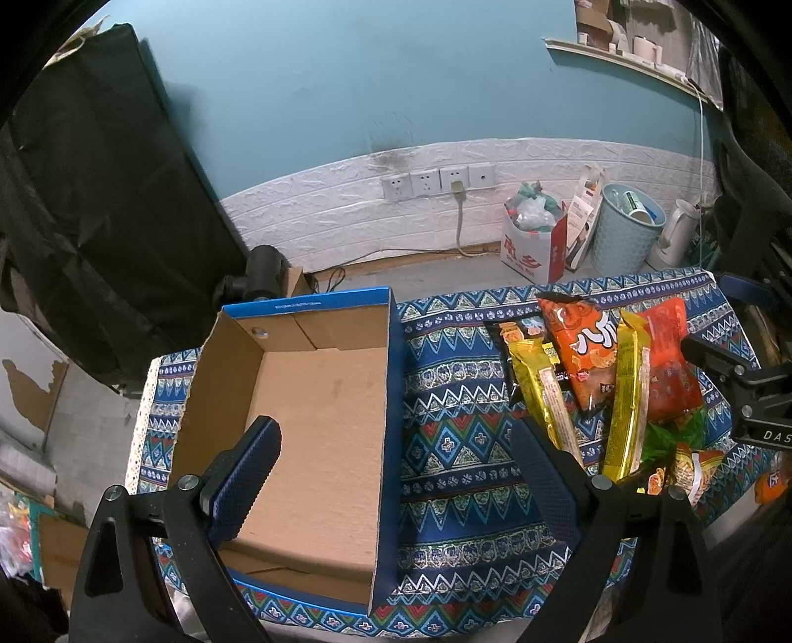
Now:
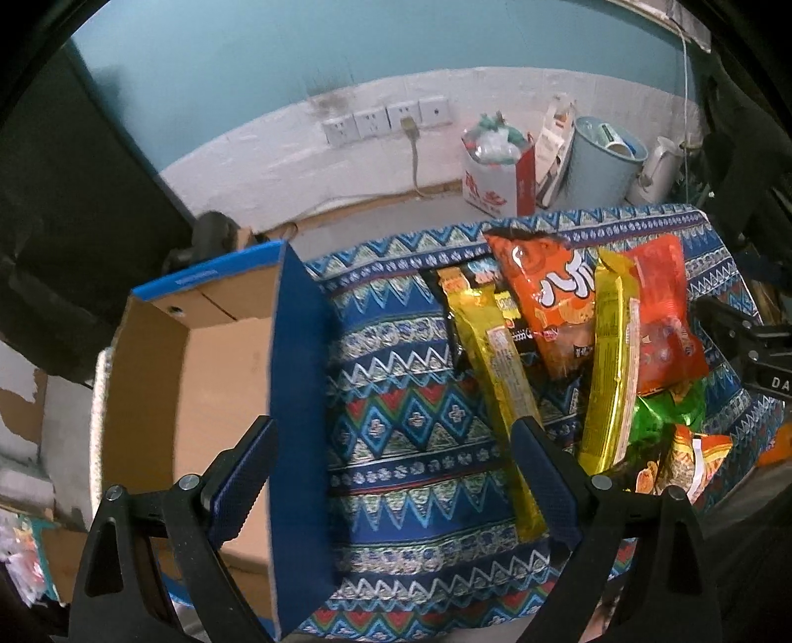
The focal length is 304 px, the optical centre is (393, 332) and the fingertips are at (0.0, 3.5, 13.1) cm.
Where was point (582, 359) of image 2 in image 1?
[606, 394]
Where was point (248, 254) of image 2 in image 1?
[354, 293]
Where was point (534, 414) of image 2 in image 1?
[571, 437]
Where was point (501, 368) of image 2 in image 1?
[549, 399]
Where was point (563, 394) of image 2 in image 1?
[589, 424]
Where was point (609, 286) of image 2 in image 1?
[627, 339]
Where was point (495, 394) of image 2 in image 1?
[544, 419]
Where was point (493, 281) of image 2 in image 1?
[541, 334]
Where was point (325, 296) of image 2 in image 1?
[403, 337]
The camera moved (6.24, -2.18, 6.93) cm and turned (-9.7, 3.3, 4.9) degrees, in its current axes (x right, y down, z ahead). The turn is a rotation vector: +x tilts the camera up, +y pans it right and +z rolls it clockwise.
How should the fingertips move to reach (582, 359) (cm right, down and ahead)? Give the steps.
Same point in image 1: (606, 394)
Lens distortion: too large to triangulate
Depth ≈ 22.2 cm
Right of the camera ≈ 16.0 cm
Down from the camera ≈ 2.3 cm
Offset = (right, down, depth) - fingertips = (16.0, 2.3, 22.2) - (0.0, 3.5, 13.1) = (16.0, -1.2, 9.1) cm
If I closed now, would that point be between the fingertips? no
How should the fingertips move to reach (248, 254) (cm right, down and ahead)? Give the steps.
Same point in image 1: (354, 293)
Lens distortion: too large to triangulate
Depth ≈ 24.0 cm
Right of the camera ≈ -12.8 cm
Down from the camera ≈ -6.9 cm
Offset = (right, down, depth) - fingertips = (-12.8, -6.9, 24.0) - (0.0, 3.5, 13.1) = (-12.8, -10.4, 10.9) cm
If I closed now, would that point be between the fingertips? no
